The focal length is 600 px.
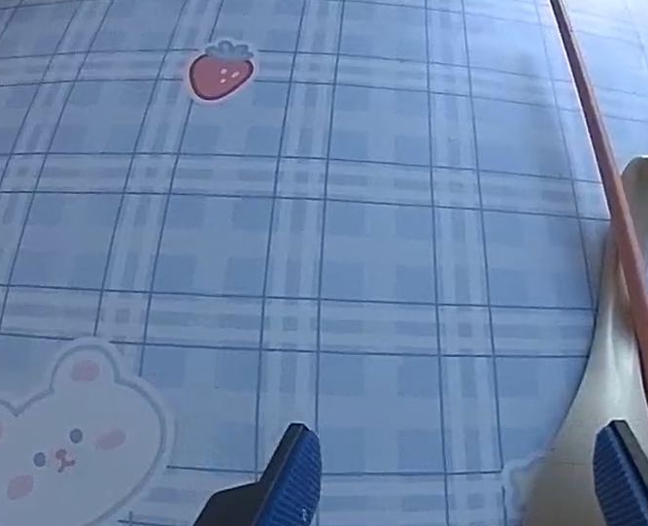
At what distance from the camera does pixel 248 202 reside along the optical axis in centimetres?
19.0

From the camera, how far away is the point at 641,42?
23.8 cm

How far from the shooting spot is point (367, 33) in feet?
0.745

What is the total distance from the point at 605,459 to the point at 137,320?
131 mm

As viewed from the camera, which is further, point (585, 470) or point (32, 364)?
point (32, 364)

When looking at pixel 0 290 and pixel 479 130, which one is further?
pixel 479 130

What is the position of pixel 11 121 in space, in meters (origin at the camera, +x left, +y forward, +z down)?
(0.123, 0.205, -0.054)

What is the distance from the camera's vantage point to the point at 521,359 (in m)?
0.168

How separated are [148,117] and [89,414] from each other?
104 millimetres

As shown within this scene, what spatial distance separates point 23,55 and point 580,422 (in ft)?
0.816

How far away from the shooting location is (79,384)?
0.162 meters

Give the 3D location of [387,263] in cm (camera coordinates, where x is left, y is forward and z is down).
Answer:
(-1.9, 18.1, 0.0)

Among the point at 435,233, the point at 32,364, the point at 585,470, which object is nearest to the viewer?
the point at 585,470

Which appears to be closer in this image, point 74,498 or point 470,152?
point 74,498

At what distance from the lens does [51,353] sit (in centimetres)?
16.6

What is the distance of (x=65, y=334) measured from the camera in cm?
16.9

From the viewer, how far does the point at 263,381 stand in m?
0.164

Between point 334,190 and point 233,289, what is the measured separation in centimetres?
4.6

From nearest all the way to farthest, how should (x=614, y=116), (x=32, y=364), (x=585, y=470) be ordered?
(x=585, y=470) < (x=32, y=364) < (x=614, y=116)

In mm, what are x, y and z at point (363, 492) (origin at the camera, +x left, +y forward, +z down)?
(-9, 151, 61)

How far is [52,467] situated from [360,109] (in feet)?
0.506

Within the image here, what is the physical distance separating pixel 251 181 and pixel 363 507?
0.106 metres

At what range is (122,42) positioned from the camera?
0.223 meters
